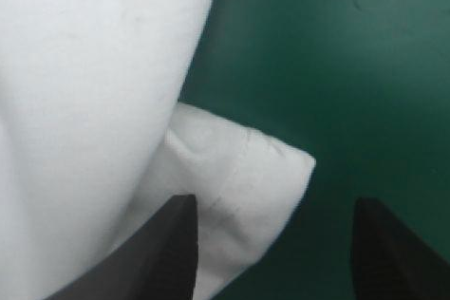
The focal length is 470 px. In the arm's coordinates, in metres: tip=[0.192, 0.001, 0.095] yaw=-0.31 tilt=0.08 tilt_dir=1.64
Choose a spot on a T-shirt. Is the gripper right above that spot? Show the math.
T-shirt: at (242, 172)
Going straight down, the gripper lands at: (275, 215)
Error right in the picture ≈ -0.009 m
Error up in the picture ≈ 0.013 m
Picture right, in the arm's axes = (cos(yaw), sin(yaw)) = (cos(-0.31), sin(-0.31)) = (0.952, -0.305)
Picture up, in the arm's axes = (-sin(yaw), cos(yaw)) = (0.305, 0.952)
Move = error right * picture right + error up * picture up = -0.009 * (0.952, -0.305) + 0.013 * (0.305, 0.952) = (-0.005, 0.015) m
New position = tip + move = (0.192, 0.001) + (-0.005, 0.015) = (0.187, 0.016) m
Length of the move = sqrt((-0.005)^2 + 0.015^2) = 0.016 m
Lined up (within 0.02 m)? 0.016 < 0.02, so yes
